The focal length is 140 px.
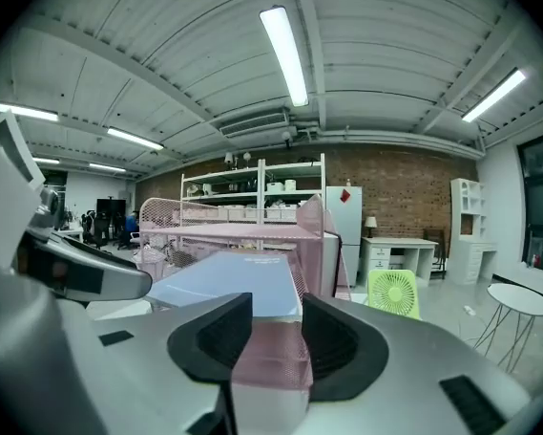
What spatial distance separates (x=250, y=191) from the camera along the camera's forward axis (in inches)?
97.97

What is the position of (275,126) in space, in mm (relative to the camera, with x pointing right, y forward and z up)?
(59, 2291, 1587)

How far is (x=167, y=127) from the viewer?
2386 mm

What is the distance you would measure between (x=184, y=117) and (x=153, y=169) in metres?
3.266

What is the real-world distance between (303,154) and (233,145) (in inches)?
68.18

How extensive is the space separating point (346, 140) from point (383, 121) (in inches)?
32.99

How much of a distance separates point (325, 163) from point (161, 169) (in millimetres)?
4966

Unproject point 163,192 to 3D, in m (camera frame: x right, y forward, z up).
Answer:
(-3.590, 4.155, 0.848)

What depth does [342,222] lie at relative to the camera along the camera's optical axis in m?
1.914

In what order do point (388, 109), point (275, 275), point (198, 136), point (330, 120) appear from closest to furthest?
point (275, 275), point (388, 109), point (330, 120), point (198, 136)

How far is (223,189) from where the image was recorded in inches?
125.24

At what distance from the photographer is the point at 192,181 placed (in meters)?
2.895

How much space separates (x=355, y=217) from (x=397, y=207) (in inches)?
43.58

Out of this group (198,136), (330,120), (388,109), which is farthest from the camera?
(198,136)

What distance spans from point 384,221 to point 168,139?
16.089 feet

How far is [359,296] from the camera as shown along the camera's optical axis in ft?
1.338

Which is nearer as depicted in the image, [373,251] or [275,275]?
[275,275]

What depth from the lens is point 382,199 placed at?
218.4cm

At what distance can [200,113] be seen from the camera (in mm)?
2026

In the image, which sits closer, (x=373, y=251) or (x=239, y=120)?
(x=373, y=251)

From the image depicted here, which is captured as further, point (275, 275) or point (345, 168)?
point (345, 168)

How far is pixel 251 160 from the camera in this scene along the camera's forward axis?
10.202 ft

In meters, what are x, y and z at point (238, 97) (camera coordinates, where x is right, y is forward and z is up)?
(-0.534, 1.884, 1.883)
